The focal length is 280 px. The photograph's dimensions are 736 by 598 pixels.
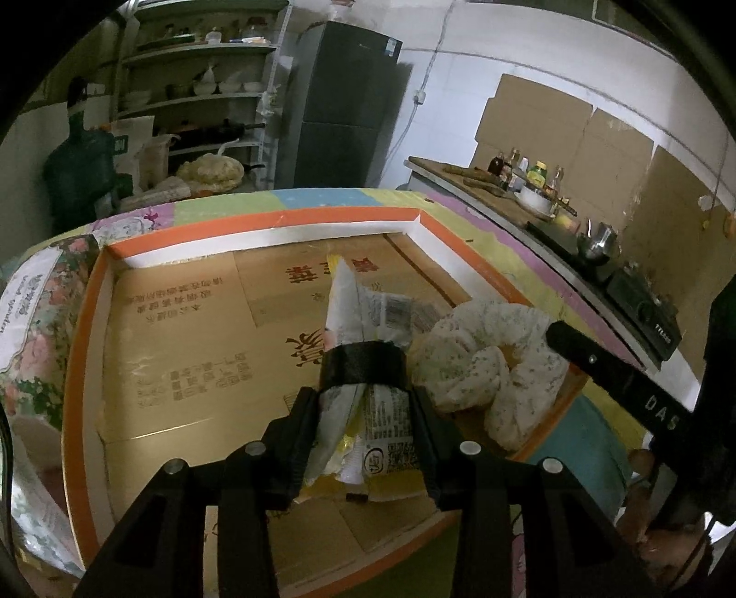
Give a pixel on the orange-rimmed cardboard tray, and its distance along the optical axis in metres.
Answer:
(258, 221), 0.200 metres

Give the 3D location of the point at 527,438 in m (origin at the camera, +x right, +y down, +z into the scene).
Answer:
(0.084, 0.061, 0.119)

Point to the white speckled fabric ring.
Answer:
[488, 350]

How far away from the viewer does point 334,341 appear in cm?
12.4

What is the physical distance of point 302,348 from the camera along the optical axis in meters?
0.157

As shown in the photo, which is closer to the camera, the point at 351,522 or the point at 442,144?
the point at 351,522

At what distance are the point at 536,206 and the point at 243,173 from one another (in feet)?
3.817

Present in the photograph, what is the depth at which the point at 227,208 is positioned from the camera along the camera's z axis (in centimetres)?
27.0

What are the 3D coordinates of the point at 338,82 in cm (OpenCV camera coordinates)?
(-16.3, -144.7, 125.2)

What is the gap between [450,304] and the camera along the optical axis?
0.718 feet

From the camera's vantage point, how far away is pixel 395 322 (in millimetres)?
130

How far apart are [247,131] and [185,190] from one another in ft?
3.923

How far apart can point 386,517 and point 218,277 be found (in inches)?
7.15

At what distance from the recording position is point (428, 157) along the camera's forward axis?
62.71 inches

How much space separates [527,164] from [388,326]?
1430 mm

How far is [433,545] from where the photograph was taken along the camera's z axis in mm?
93

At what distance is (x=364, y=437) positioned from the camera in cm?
10.0

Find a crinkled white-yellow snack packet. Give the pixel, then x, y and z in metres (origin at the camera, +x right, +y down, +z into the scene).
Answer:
[368, 322], at (0.002, 0.001, 0.128)

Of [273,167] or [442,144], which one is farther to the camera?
[273,167]

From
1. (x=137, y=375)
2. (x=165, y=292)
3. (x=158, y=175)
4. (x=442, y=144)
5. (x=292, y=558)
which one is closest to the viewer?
(x=292, y=558)
